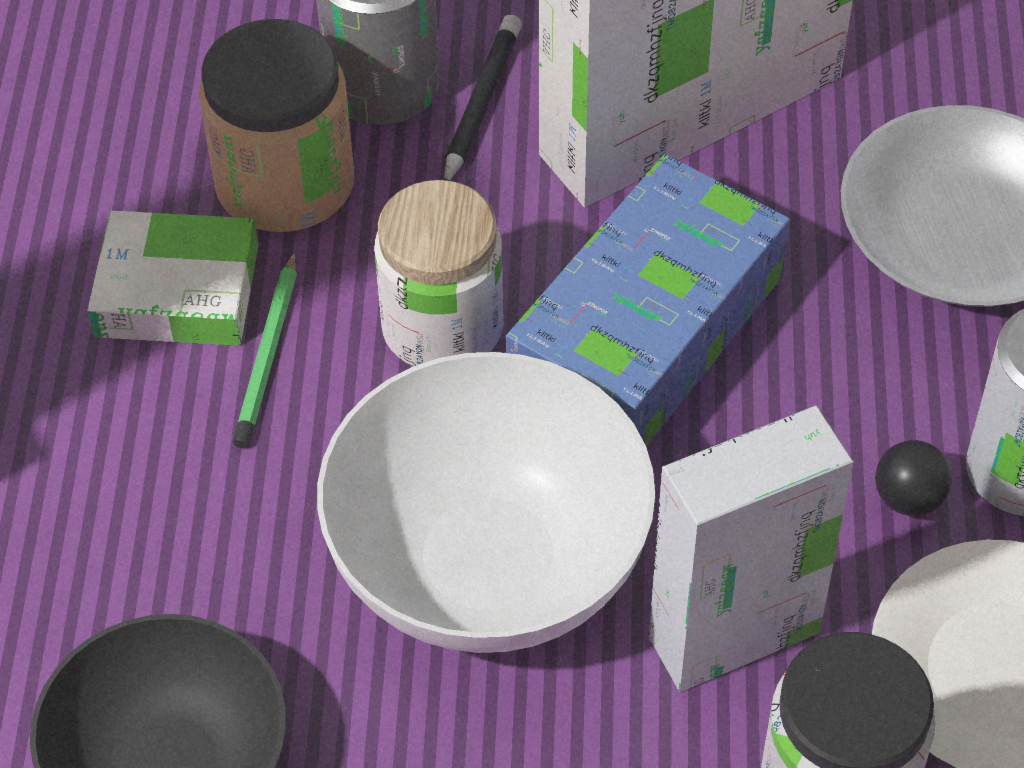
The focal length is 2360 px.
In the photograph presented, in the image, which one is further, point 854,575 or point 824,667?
point 854,575

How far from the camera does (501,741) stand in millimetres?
1265

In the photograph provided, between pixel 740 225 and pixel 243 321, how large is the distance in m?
0.303

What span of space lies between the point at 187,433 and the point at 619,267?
0.887 ft

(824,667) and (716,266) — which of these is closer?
(824,667)

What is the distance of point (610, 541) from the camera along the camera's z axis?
51.54 inches

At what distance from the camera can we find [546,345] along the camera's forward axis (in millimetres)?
1344

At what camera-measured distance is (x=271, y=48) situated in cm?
141.0

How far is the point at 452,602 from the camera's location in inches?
51.57

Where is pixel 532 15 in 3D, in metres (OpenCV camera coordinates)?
(0.014, -0.245, 1.572)

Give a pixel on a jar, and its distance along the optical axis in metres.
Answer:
(277, 124), 1.384 metres

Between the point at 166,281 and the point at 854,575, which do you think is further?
the point at 166,281

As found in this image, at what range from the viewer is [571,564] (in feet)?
4.331

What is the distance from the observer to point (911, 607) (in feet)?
4.249

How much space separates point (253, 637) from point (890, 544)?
361mm

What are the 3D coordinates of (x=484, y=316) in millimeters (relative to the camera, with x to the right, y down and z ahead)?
(-16, -39, 1372)

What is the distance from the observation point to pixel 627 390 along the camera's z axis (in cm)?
132.6

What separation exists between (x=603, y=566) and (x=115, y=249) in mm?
364
